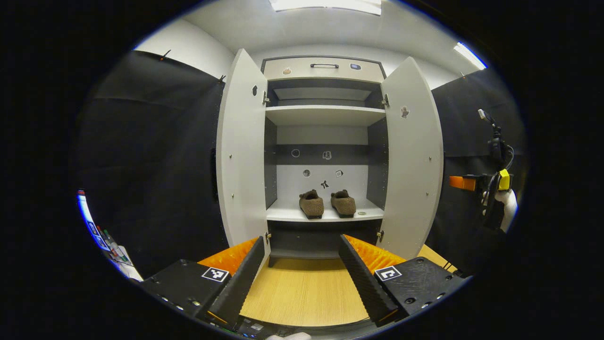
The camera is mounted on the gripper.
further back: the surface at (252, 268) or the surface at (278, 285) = the surface at (278, 285)
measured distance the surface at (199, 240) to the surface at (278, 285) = 759 mm
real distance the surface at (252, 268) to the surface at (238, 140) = 335 mm
